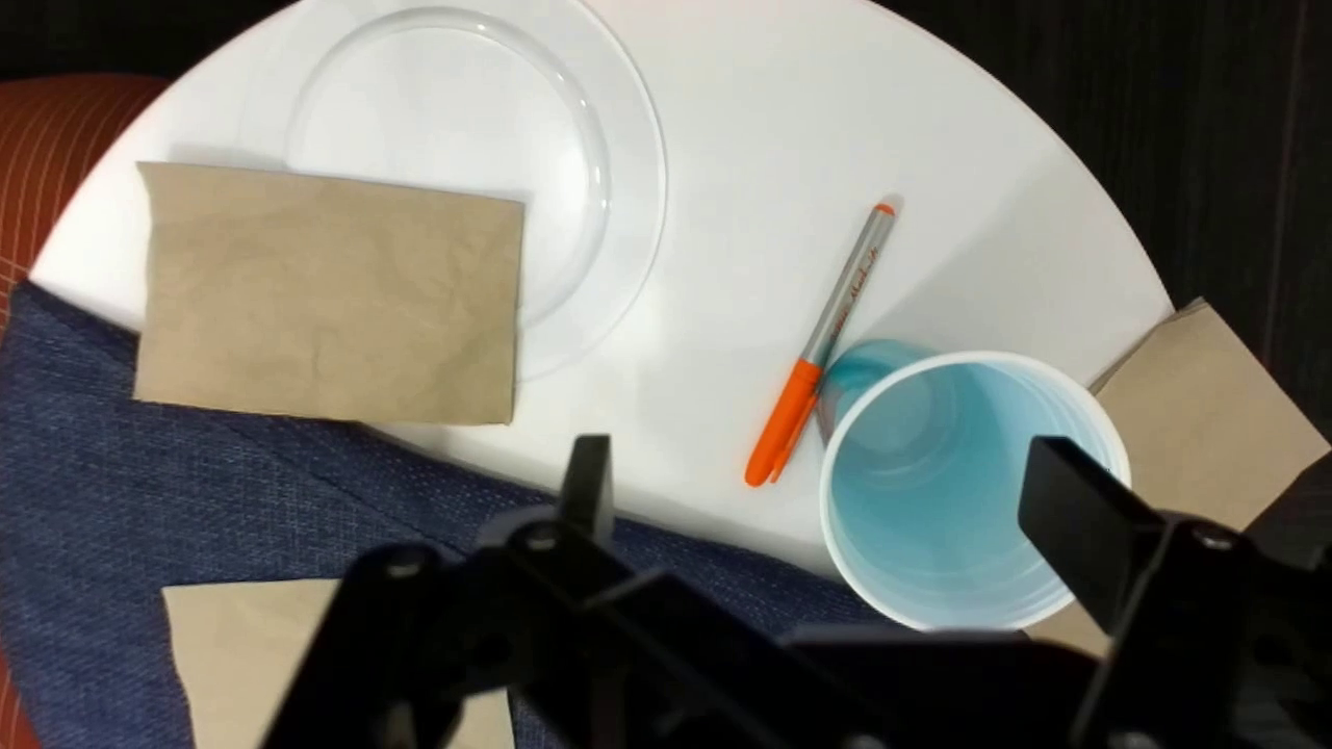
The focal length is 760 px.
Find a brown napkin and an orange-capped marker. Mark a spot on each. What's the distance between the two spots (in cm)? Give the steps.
Brown napkin: at (1213, 415), depth ≈ 37.0 cm
Orange-capped marker: at (821, 345), depth ≈ 34.8 cm
Offset in the image plane ≈ 19.7 cm
Depth offset = 37.0 - 34.8 = 2.2 cm
Distance = sqrt(offset in the image plane^2 + depth offset^2) = sqrt(19.7^2 + 2.2^2) = 19.8 cm
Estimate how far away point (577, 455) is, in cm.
14.5
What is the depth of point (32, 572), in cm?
38.2
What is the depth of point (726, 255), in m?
0.343
